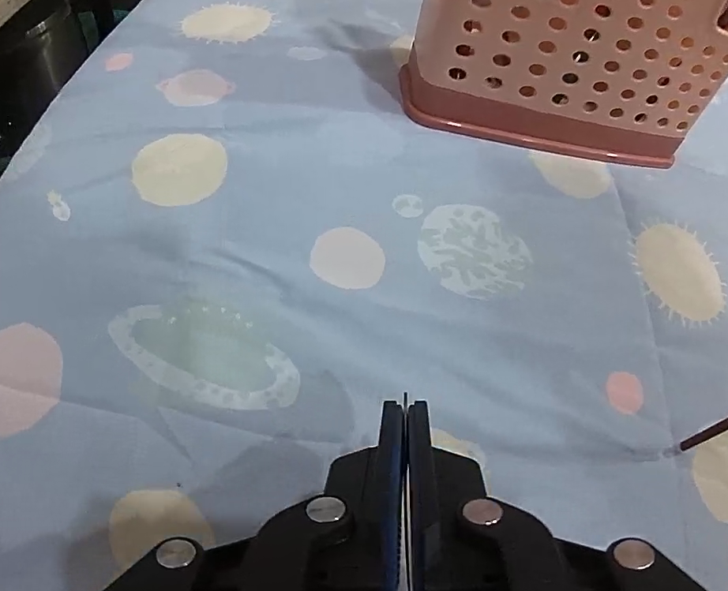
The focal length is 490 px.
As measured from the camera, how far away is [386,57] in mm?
276

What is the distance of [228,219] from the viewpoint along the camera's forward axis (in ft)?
0.638

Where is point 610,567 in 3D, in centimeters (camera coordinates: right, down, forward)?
(3.7, 4.3, 5.9)

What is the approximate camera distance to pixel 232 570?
2.80 inches

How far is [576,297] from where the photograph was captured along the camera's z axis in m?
0.200

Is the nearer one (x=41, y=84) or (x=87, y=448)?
(x=87, y=448)

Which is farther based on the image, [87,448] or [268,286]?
[268,286]

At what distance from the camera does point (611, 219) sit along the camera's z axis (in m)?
0.229

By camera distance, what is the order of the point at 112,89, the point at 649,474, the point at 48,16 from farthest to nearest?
the point at 48,16
the point at 112,89
the point at 649,474

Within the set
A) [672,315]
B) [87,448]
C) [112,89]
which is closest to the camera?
[87,448]

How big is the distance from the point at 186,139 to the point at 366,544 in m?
0.202

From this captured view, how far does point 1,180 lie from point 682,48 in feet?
1.165

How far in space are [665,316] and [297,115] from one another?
0.208 metres

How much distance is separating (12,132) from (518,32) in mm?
474

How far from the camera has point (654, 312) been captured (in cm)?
20.2

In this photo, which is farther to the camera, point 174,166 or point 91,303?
point 174,166

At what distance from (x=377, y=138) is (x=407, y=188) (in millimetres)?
35

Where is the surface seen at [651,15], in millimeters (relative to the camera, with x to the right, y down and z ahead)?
(134, -135, 174)

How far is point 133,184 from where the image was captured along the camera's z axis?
197 mm

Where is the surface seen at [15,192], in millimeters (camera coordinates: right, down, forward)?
(-169, -48, 186)

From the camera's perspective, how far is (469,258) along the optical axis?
0.202 m

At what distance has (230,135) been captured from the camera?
22.0cm

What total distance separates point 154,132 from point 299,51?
4.18 inches
